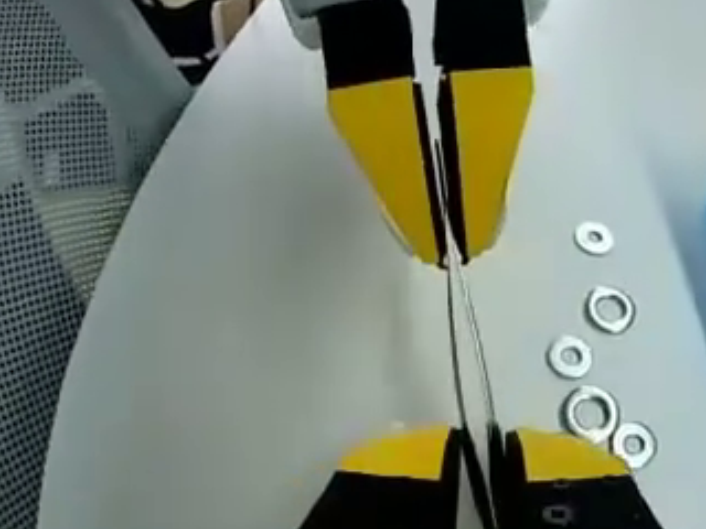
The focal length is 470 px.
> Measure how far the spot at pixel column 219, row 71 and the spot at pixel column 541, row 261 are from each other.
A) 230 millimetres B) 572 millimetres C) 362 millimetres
A
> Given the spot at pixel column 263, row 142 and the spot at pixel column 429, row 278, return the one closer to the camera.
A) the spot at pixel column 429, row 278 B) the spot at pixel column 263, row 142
A
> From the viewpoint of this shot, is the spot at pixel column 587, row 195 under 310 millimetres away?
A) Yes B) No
A
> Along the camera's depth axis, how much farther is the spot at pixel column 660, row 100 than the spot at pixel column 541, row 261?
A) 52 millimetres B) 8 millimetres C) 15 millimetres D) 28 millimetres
A
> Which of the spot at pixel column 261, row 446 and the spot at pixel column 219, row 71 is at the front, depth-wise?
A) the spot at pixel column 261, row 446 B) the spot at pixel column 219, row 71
A
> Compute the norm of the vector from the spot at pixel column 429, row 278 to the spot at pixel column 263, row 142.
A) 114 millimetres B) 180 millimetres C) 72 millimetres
A
